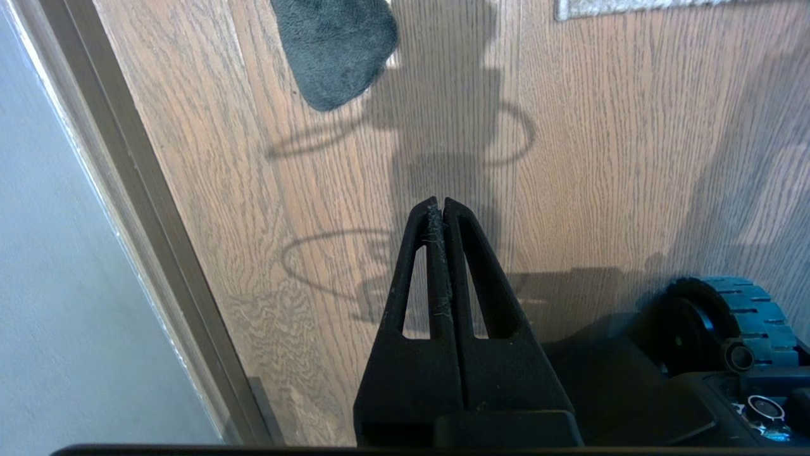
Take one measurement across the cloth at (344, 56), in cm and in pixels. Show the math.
Actual size ~ 8.9 cm
Edges: (285, 56), (390, 56)
Apparent size = 390 - 285 = 105 px
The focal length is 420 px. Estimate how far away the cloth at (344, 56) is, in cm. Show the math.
Distance from the camera = focal length * actual size / apparent size = 420 * 8.9 / 105 = 35.6 cm
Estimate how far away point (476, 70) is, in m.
0.383
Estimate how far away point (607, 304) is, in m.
0.518
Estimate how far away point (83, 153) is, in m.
0.344
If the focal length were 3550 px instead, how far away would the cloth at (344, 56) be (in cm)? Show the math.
Distance from the camera = focal length * actual size / apparent size = 3550 * 8.9 / 105 = 300.9 cm
